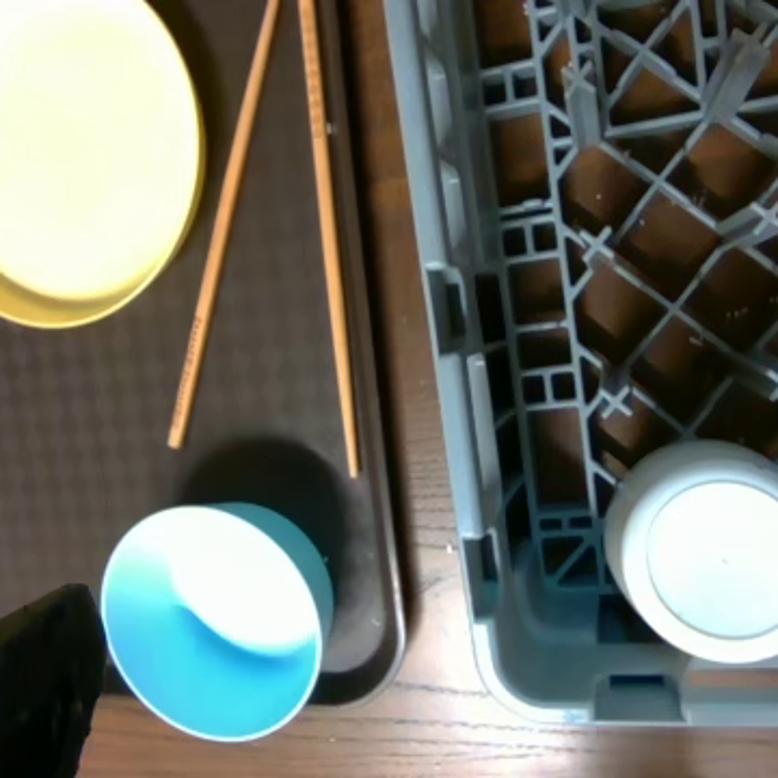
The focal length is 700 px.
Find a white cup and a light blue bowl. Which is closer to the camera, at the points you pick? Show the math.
White cup: at (716, 537), depth ≈ 19.9 cm
Light blue bowl: at (221, 666), depth ≈ 37.1 cm
Depths: 19.9 < 37.1
Closer: white cup
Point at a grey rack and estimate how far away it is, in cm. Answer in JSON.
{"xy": [534, 472], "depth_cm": 32.8}
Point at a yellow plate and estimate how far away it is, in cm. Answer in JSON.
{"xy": [48, 109], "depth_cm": 37.4}
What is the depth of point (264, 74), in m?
0.344
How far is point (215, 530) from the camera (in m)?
0.361
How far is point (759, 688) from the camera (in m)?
0.240
